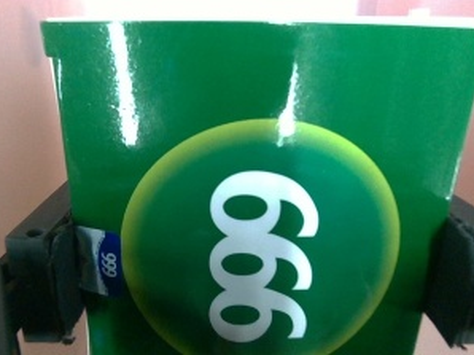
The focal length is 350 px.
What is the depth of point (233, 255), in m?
0.069
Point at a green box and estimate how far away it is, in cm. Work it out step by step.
Location: (266, 171)
Opposite edges: (70, 186), (452, 186)
Size in pixels = 452 - 70 = 382 px
Physical size ≈ 7.5 cm
Distance = focal length × physical size / size in pixels = 350 × 7.5 / 382 = 6.9 cm
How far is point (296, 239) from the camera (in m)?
0.068
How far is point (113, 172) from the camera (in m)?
0.067
